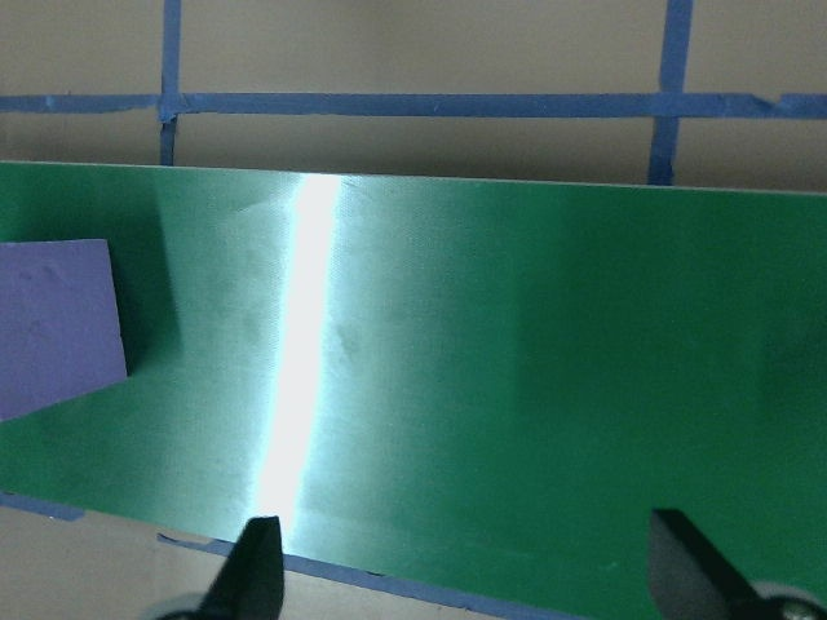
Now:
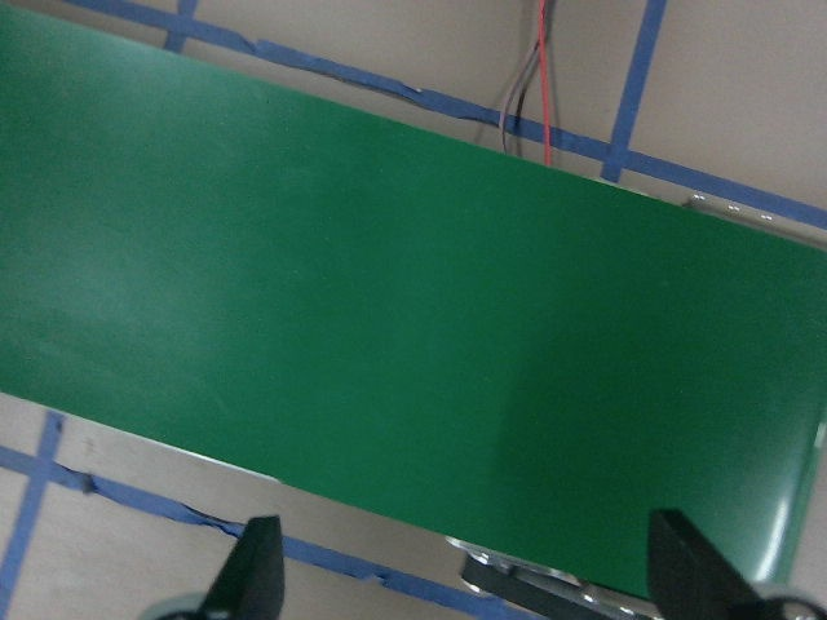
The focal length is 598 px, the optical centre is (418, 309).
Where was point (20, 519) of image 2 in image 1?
out of view
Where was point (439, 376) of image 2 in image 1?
out of view
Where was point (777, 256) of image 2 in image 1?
out of view
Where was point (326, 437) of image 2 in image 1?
out of view
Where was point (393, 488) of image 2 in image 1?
out of view
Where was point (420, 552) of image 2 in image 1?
out of view
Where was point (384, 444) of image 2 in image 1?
out of view
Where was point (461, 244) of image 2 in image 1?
out of view
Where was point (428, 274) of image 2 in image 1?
out of view
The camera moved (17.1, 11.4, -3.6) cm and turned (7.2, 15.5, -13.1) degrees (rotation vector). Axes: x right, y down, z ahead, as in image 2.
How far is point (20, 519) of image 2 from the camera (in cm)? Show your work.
Same point in image 1: out of view, so can't triangulate
Depth by eye ≈ 30.5 cm
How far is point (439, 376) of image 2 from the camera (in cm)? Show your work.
Same point in image 1: out of view, so can't triangulate
Depth by eye ≈ 23.7 cm
